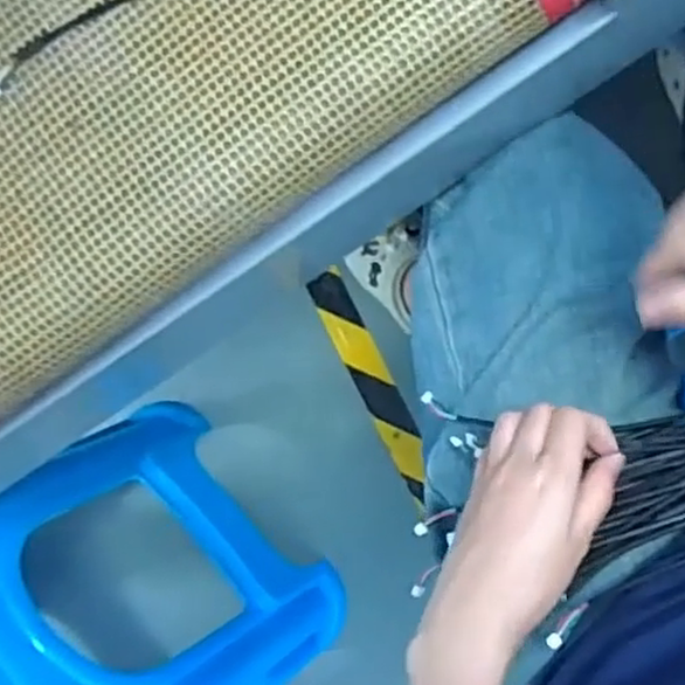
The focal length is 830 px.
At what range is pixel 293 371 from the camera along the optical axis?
3.367ft

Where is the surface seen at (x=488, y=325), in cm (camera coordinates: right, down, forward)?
(9.2, -1.1, 50.2)

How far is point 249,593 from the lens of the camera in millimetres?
922

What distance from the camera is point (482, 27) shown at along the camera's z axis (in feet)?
1.247

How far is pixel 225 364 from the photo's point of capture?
1010mm

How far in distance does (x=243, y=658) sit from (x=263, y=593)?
0.221 ft

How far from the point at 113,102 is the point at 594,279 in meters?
0.270

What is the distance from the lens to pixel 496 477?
393 mm

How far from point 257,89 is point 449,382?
0.208 meters

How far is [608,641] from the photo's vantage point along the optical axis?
38.4 centimetres

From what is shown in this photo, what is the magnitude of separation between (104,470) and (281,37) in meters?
0.600

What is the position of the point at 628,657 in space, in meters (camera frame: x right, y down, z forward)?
(0.134, 0.148, 0.369)

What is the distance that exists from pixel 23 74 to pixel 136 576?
2.487 ft

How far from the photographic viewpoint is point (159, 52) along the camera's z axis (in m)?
0.424

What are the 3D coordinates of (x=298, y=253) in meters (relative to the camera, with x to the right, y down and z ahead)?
(-0.041, -0.104, 0.994)

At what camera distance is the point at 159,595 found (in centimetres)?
109.4

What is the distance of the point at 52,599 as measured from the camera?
3.314 feet

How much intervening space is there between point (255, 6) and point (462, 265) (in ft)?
0.629
